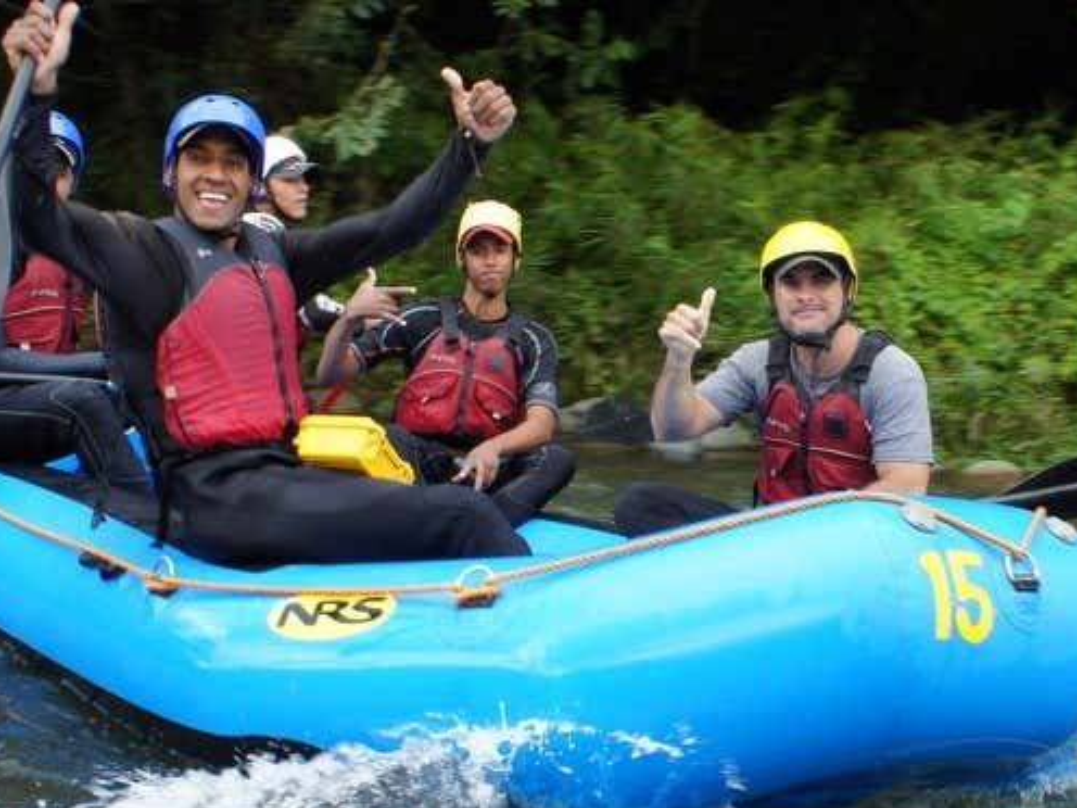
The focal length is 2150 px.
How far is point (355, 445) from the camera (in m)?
4.414
